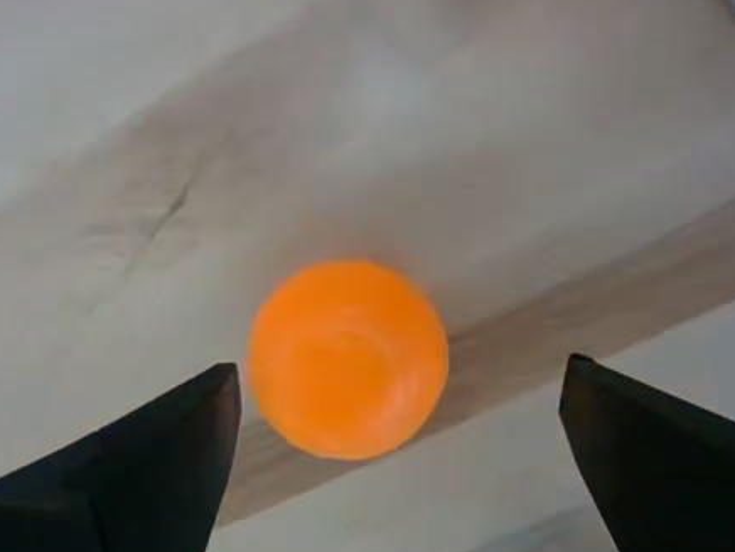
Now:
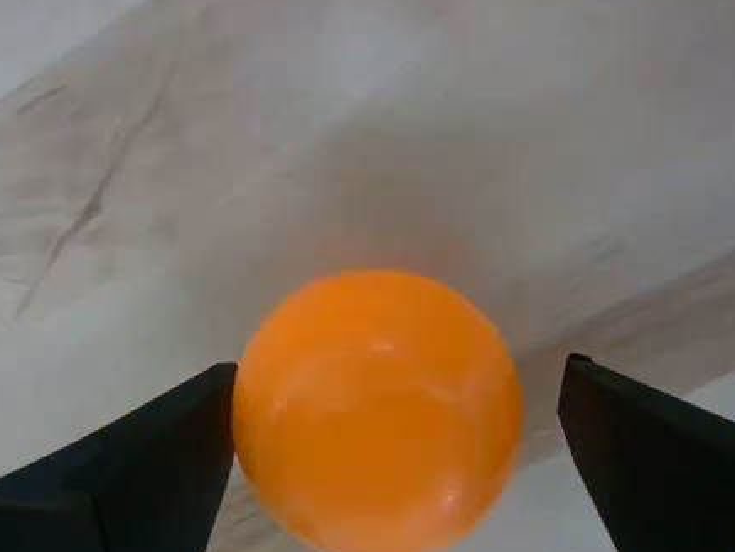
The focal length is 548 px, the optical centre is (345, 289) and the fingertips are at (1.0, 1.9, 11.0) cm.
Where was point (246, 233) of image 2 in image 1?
[287, 226]
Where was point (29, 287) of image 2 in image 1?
[130, 260]
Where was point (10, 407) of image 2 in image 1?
[109, 353]
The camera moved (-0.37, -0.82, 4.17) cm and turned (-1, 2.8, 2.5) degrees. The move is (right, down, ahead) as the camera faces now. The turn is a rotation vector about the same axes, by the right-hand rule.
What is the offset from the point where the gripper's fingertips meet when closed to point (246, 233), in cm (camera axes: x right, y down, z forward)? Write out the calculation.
Match in image 1: (287, 226)
Lens distortion: small, but there's too little parallax to triangulate reliably
Estimated depth ≈ 11.8 cm
Right of the camera = (x − centre x) × depth ÷ focal length = (246 − 345) × 11.8 ÷ 548 = -2.1 cm
Down from the camera = (y − centre y) × depth ÷ focal length = (233 − 289) × 11.8 ÷ 548 = -1.2 cm
From the fingertips = (right, down, depth) − fingertips = (-2.1, -1.2, 11.8) − (1.0, 1.9, 11.0) = (-3.1, -3.1, 0.8) cm
Between the fingers? no
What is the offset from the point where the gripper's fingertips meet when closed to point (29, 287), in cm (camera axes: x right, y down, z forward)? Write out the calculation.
Match in image 1: (130, 260)
Lens distortion: small
Without the rotation = (130, 260) rotated by (1, -2.8, -2.5) degrees = (97, 260)
Disparity in x = 97 − 29 = 68 px
Pixels from centre = 97 − 345 = -248 px
Depth = (focal length × move right − pixels from centre × move ahead) ÷ disparity = (548 × (-0.37) − (-248) × 4.17) ÷ 68 = (-202.76 − (-1034.16)) ÷ 68 = 831.4 ÷ 68 = 12.2 cm
Right of the camera = (x − centre x) × depth ÷ focal length = (29 − 345) × 12.2 ÷ 548 = -7.0 cm
Down from the camera = (y − centre y) × depth ÷ focal length = (287 − 289) × 12.2 ÷ 548 = 0.0 cm
From the fingertips = (right, down, depth) − fingertips = (-7.0, 0.0, 12.2) − (1.0, 1.9, 11.0) = (-8.0, -1.9, 1.2) cm
Between the fingers? no
